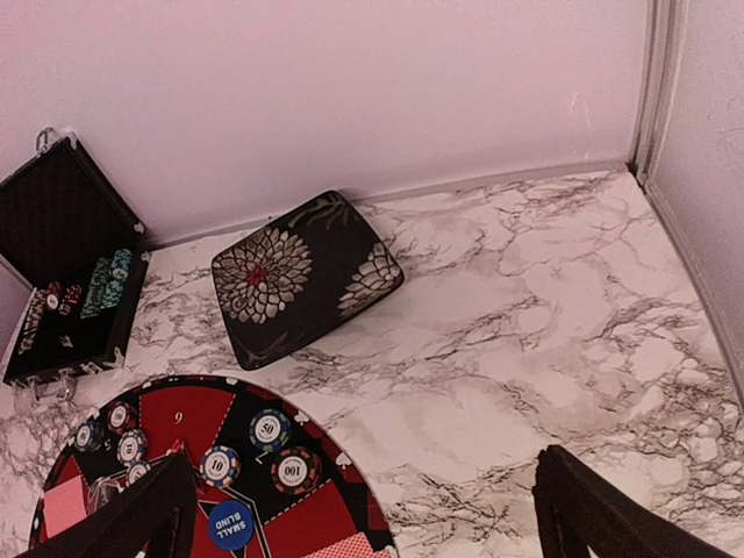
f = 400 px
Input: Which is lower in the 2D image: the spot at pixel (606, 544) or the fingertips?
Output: the spot at pixel (606, 544)
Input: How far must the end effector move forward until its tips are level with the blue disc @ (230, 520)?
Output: 11.5 cm
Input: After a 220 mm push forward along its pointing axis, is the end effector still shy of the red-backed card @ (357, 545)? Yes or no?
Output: no
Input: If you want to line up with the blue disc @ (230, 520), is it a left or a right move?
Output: left
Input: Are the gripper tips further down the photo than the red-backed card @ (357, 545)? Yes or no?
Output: no
